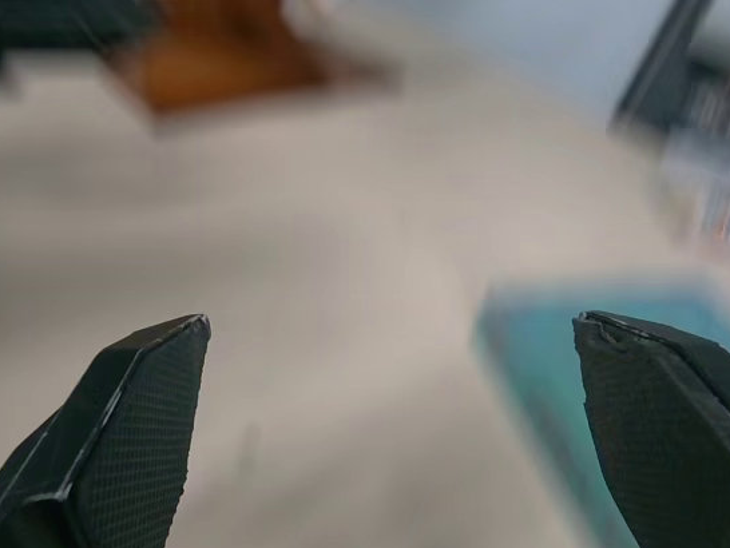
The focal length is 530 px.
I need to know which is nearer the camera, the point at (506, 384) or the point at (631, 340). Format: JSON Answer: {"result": "point at (631, 340)"}
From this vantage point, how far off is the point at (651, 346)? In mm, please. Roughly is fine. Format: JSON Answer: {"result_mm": 79}
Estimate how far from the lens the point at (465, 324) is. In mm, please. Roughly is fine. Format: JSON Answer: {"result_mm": 315}
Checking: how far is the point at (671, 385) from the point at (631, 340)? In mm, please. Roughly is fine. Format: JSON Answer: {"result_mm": 12}
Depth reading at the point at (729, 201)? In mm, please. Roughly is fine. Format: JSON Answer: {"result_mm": 496}
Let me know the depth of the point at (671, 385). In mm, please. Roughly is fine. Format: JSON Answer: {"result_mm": 71}
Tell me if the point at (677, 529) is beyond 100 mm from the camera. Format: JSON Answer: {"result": false}
